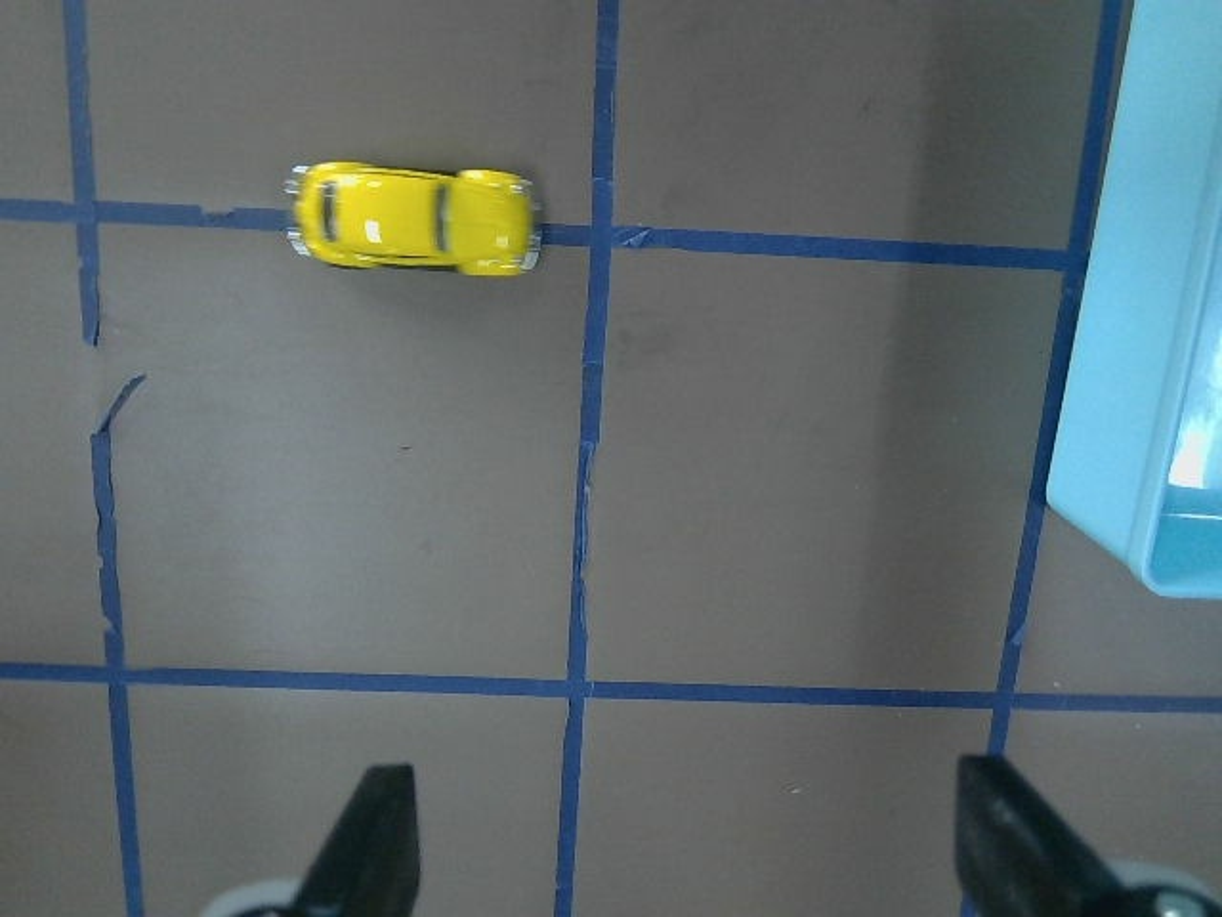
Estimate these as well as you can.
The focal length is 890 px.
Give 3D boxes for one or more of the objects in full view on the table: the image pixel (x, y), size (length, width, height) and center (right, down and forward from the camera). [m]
- yellow toy car: [344, 214]; [0.118, 0.046, 0.031]; [-0.094, -0.112, 0.414] m

